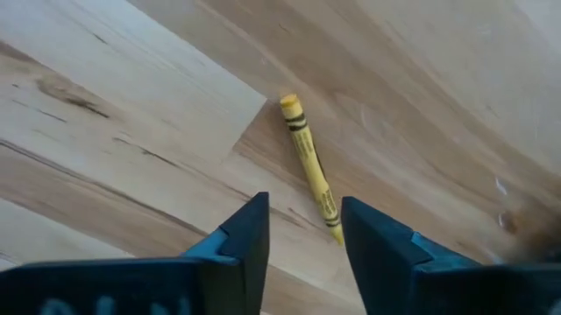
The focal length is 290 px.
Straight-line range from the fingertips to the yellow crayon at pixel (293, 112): four centimetres.
